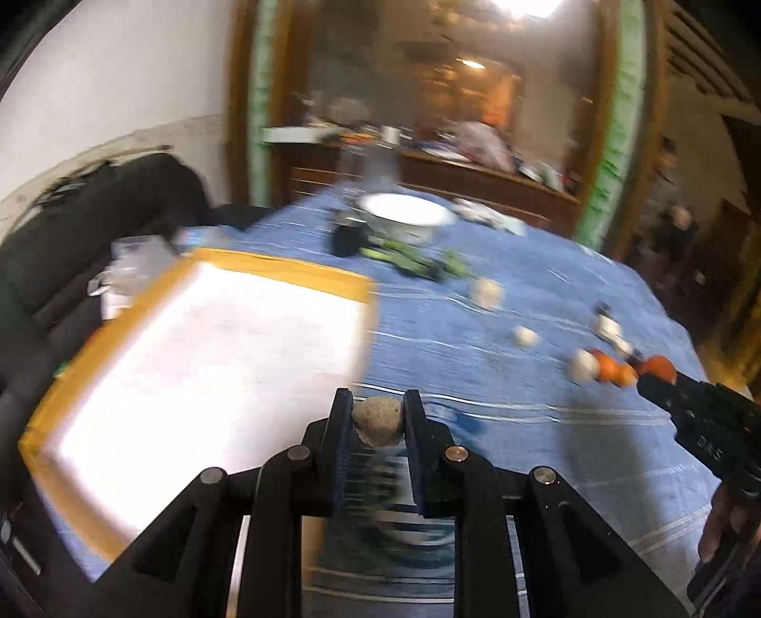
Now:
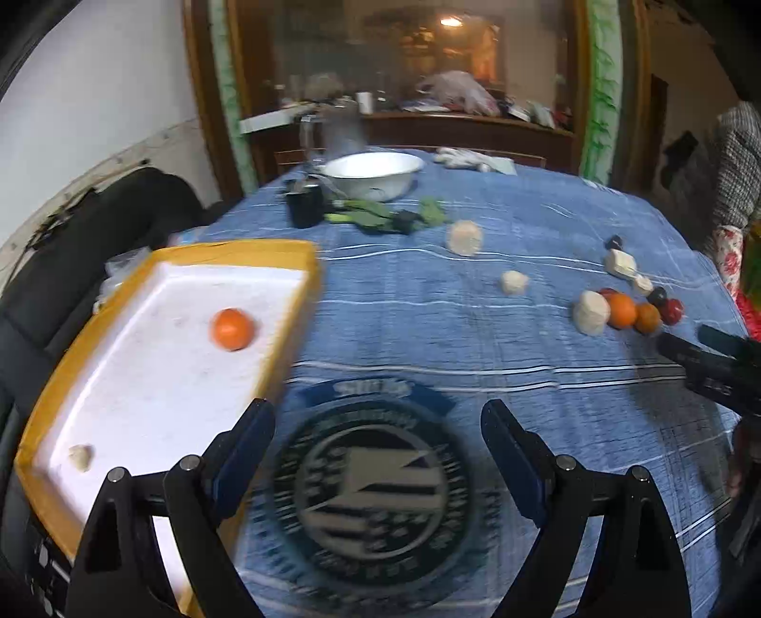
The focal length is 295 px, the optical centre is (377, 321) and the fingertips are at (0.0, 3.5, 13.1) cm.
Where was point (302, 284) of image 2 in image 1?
[359, 315]
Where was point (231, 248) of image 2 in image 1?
[280, 265]
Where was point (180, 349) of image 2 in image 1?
[227, 354]
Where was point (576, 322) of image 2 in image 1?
[571, 374]
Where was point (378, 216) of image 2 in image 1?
[413, 260]
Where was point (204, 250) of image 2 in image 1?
[251, 260]
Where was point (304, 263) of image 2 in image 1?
[358, 295]
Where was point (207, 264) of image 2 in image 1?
[253, 274]
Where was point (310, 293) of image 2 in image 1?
[368, 324]
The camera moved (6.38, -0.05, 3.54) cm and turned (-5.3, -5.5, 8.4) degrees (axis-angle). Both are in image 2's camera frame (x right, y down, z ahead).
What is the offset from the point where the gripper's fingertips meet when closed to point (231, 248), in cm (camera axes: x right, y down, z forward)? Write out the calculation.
In image 1: (280, 265)
Lens distortion: too large to triangulate
Depth by eye ≈ 25.5 cm
Right of the camera ≈ -14.2 cm
Down from the camera ≈ -7.1 cm
Offset = (right, down, depth) - fingertips = (-14.2, -7.1, 25.5) - (0.0, 3.5, 13.1) = (-14.2, -10.6, 12.4) cm
Between the fingers? no
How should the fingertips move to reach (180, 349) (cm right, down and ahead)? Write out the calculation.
In image 1: (227, 354)
Lens distortion: too large to triangulate
Depth by eye ≈ 20.3 cm
Right of the camera ≈ -16.3 cm
Down from the camera ≈ 2.3 cm
Offset = (right, down, depth) - fingertips = (-16.3, 2.3, 20.3) - (0.0, 3.5, 13.1) = (-16.3, -1.2, 7.2) cm
Between the fingers? no
